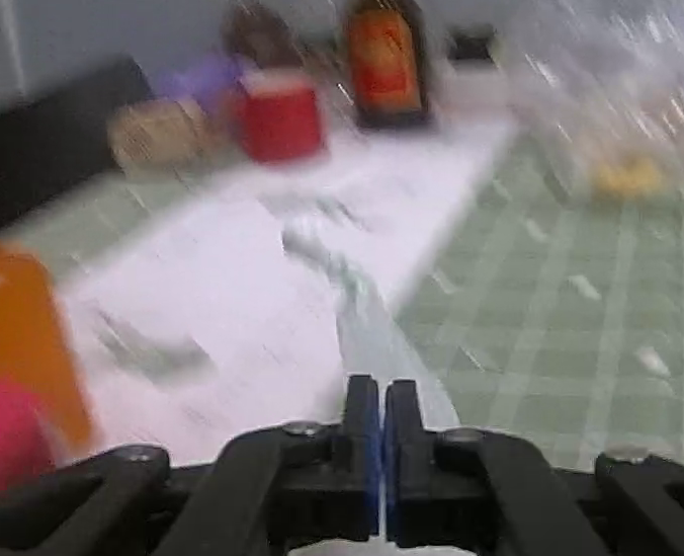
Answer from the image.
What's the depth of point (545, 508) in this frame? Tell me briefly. Maybe 80 mm.
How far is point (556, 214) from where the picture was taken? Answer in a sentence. Point (556, 214) sits about 600 mm away.
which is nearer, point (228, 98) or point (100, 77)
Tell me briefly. Going with point (228, 98).
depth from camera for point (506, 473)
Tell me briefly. 90 mm or so.
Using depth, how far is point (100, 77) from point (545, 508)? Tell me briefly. 1010 mm
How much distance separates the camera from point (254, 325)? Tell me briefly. Around 506 mm.
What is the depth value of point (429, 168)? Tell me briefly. About 753 mm from the camera.
